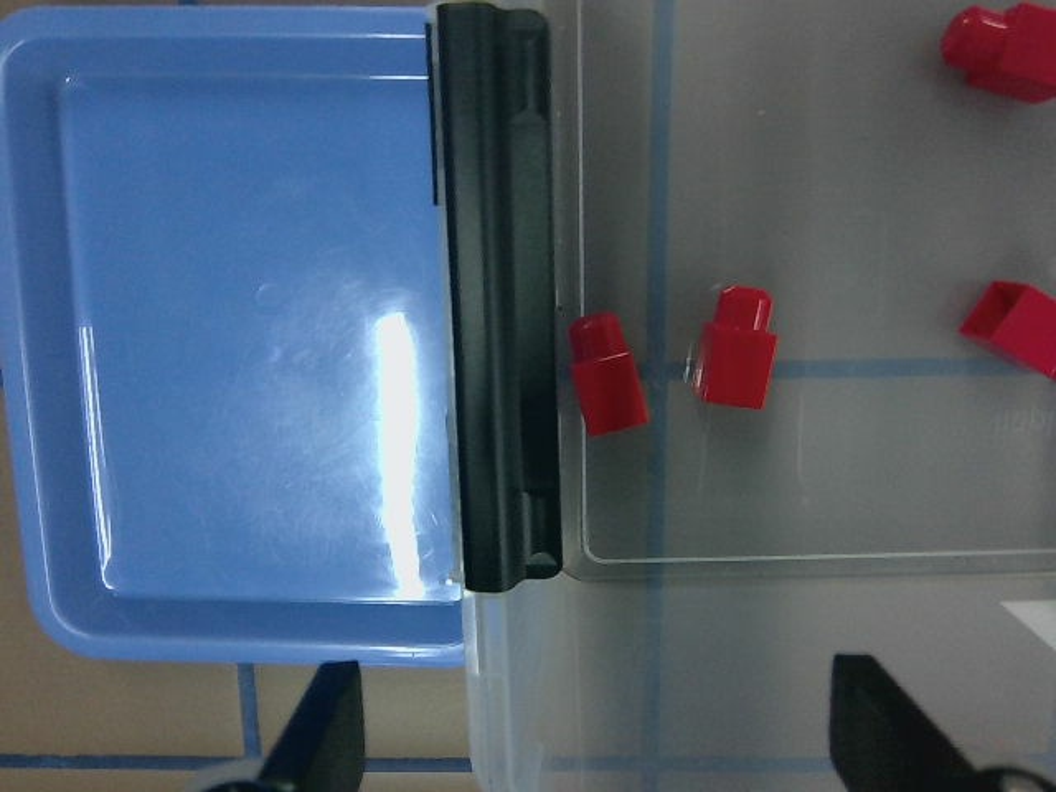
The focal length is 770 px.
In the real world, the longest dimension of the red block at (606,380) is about 59 millimeters.
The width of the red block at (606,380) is 30 millimeters.
